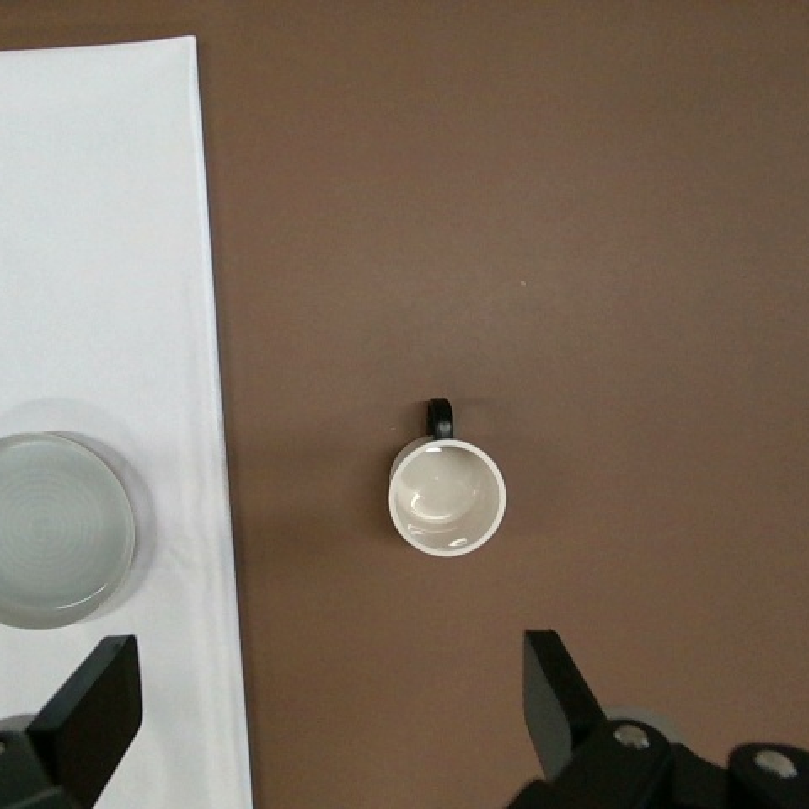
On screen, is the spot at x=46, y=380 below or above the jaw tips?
Above
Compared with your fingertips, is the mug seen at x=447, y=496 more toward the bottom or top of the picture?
Top
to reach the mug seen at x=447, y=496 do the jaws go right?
Yes
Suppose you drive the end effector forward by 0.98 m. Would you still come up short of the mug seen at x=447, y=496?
No
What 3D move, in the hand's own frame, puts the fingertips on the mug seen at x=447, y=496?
Right: 0.082 m; down: 0.074 m; forward: 0.435 m
